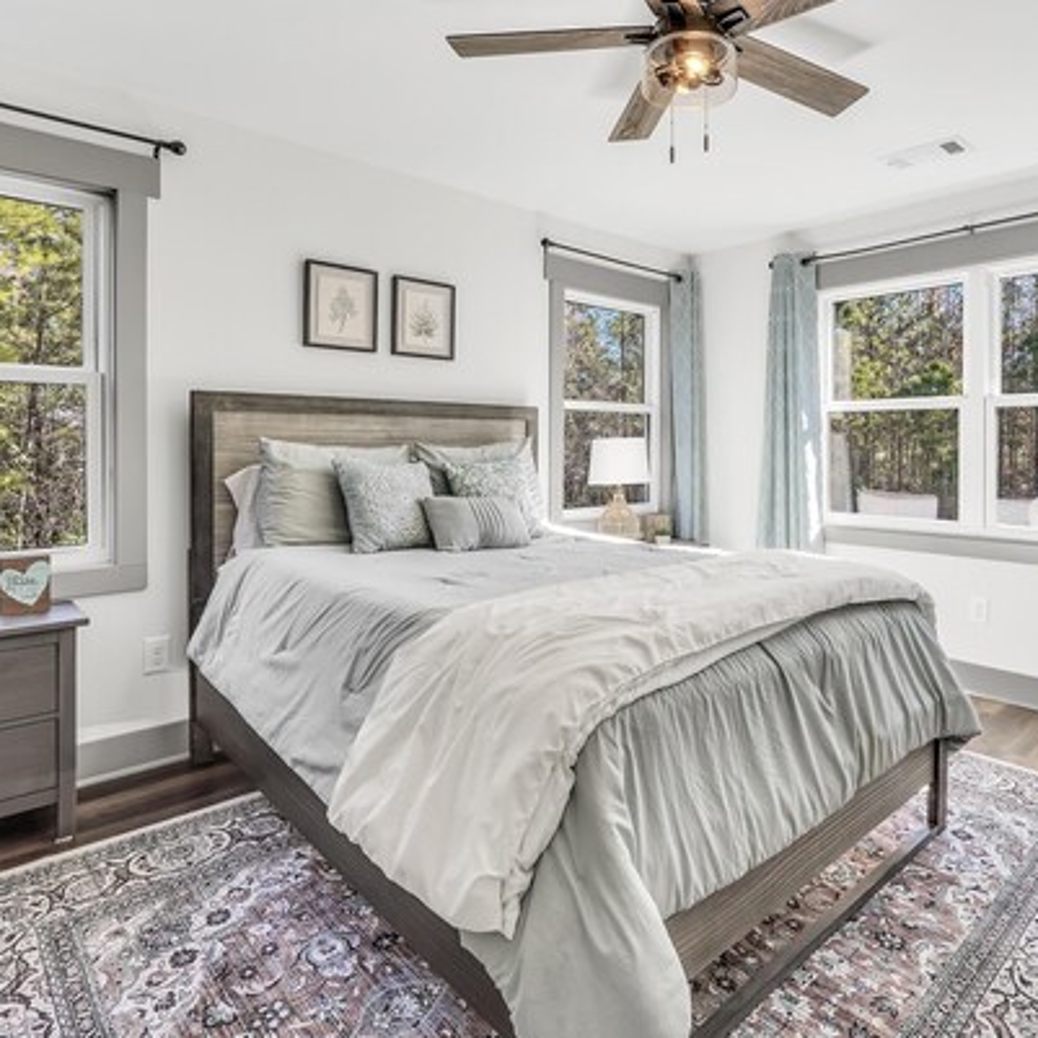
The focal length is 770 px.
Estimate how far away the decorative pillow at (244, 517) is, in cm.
288.1
